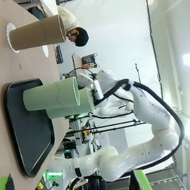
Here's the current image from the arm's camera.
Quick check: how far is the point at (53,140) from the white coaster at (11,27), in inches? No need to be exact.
Estimated: 18 in.

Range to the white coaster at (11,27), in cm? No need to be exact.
61 cm, roughly.

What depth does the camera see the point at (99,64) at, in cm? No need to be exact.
I'd say 368 cm.

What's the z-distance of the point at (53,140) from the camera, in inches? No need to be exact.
Somewhere near 32 in.

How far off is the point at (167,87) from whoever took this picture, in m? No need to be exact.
Its depth is about 4.47 m.

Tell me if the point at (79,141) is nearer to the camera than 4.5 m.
yes

